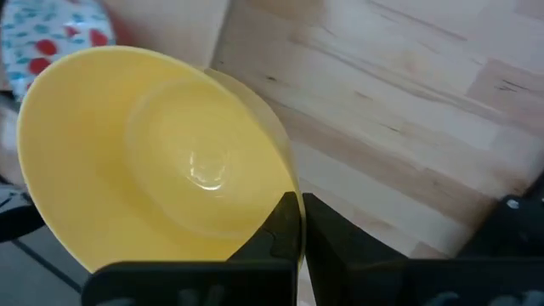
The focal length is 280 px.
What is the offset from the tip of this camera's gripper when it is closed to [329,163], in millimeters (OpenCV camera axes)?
(64, -7, 256)

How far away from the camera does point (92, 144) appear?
135mm

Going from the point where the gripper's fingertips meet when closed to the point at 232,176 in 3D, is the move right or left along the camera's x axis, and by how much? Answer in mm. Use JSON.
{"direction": "left", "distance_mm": 32}

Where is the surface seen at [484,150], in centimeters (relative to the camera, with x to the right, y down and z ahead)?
(23.9, -0.4, 30.7)

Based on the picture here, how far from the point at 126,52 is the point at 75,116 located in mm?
48

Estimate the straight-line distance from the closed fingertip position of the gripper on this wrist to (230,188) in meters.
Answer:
0.054

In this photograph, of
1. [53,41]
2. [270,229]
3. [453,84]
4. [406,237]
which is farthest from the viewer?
[406,237]

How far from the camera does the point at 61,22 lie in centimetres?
23.2

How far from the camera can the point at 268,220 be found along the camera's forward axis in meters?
0.080

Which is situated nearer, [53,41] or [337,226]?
[337,226]

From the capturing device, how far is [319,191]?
0.377 meters

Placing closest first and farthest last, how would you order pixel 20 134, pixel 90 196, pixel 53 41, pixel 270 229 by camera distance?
pixel 270 229 < pixel 20 134 < pixel 90 196 < pixel 53 41

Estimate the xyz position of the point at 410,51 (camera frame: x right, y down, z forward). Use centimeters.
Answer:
(15.7, -11.7, 31.1)

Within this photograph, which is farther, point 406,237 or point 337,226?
point 406,237

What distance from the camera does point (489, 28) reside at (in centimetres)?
28.4

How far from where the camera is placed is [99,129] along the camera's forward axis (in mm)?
134

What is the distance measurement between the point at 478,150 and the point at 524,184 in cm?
6.0

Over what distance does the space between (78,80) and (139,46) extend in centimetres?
16.3

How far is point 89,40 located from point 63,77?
17.4 centimetres

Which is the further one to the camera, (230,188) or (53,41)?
(53,41)

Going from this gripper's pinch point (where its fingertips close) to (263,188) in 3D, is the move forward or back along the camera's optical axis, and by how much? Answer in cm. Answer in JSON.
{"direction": "forward", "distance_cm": 3.2}

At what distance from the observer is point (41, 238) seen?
6.709ft

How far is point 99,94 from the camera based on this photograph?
120mm

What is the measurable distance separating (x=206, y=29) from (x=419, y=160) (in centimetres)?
27.6

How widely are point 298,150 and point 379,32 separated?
0.172m

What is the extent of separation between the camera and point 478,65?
0.294 meters

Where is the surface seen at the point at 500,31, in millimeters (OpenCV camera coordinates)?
(235, -127, 282)
